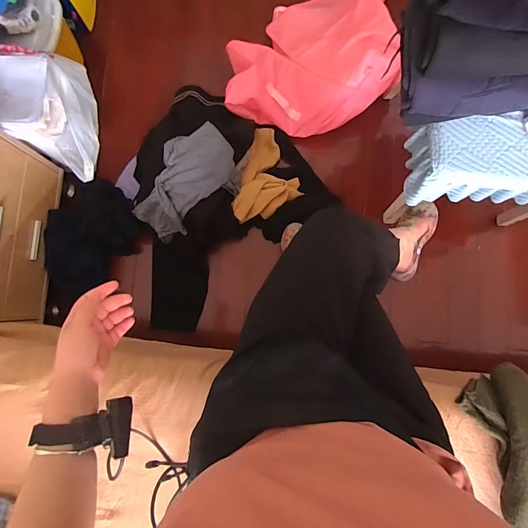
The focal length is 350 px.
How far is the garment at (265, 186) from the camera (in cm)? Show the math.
Edge pixels: (267, 128), (267, 219)
True span ~ 29.5 cm
Span in pixels = 219 - 128 = 91 px
Depth = focal length * true span / span in pixels = 350 * 29.5 / 91 = 113.5 cm
